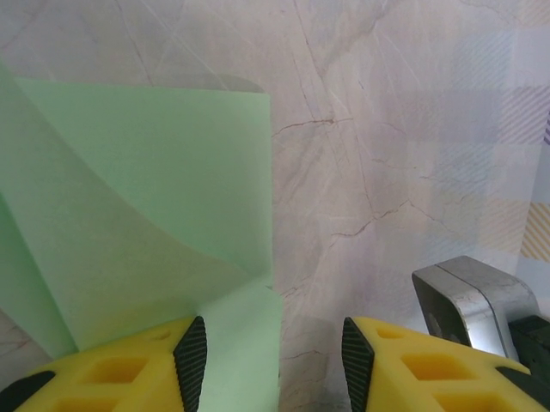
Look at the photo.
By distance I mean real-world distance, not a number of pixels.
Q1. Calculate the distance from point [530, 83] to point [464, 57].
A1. 8.1in

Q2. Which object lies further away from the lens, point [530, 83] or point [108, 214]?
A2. point [530, 83]

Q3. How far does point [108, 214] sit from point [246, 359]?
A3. 2.7in

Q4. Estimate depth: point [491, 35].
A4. 9.2in

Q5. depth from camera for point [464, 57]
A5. 8.0in

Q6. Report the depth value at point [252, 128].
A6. 3.8in

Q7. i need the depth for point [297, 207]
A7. 4.7in

